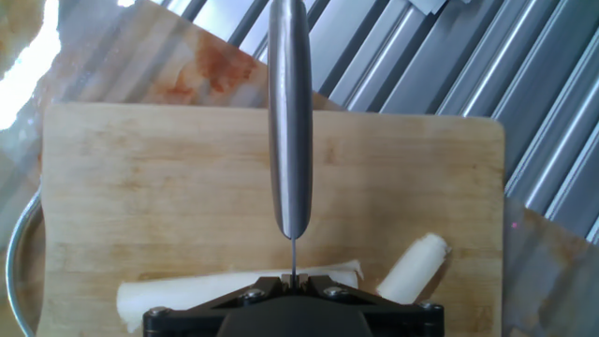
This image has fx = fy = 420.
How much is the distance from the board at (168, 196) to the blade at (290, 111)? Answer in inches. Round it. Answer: roughly 7 in
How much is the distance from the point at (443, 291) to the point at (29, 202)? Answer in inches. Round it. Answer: roughly 12 in
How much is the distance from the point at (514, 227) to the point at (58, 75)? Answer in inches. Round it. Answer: roughly 14 in
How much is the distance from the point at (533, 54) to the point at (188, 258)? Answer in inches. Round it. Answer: roughly 12 in
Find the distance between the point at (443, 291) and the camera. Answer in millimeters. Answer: roughly 310 mm
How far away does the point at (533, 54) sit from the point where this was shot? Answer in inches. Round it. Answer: roughly 13 in
